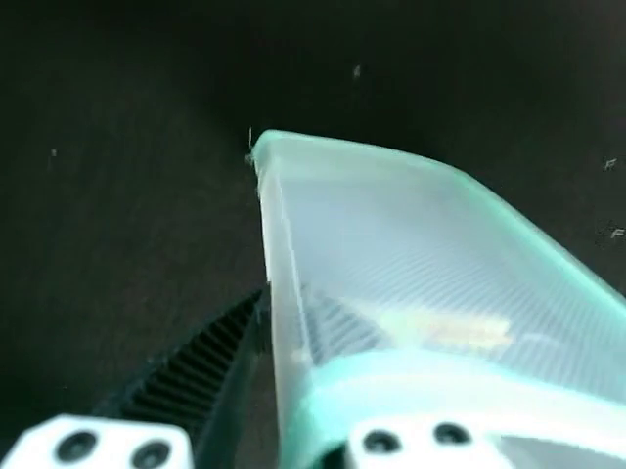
<question>Compute the depth of the point at (17,50) in camera coordinates.
(A) 20.7 centimeters (B) 39.0 centimeters (C) 5.8 centimeters (D) 10.9 centimeters</question>
<answer>(A) 20.7 centimeters</answer>
<question>Camera-to-point at (84,261) range?
(A) 16.3 centimeters (B) 23.6 centimeters</question>
<answer>(B) 23.6 centimeters</answer>
<question>What depth would a depth sensor at the camera report for the point at (90,171)?
(A) 22.4 centimeters (B) 11.3 centimeters</question>
<answer>(A) 22.4 centimeters</answer>
<question>distance the point at (194,271) and the point at (84,261)
(A) 5.7 centimeters (B) 21.3 centimeters (C) 2.9 centimeters (D) 11.0 centimeters</question>
<answer>(A) 5.7 centimeters</answer>
<question>If you stretched a string from the point at (90,171) straight to the point at (127,117), how long would it be?
(A) 5.6 centimeters (B) 3.3 centimeters</question>
<answer>(B) 3.3 centimeters</answer>
<question>Range to the point at (452,102)?
(A) 11.5 centimeters (B) 23.0 centimeters (C) 2.9 centimeters (D) 5.7 centimeters</question>
<answer>(B) 23.0 centimeters</answer>
<question>distance between the point at (452,102) and the point at (17,50)?
(A) 21.2 centimeters (B) 13.9 centimeters (C) 9.1 centimeters (D) 6.0 centimeters</question>
<answer>(A) 21.2 centimeters</answer>
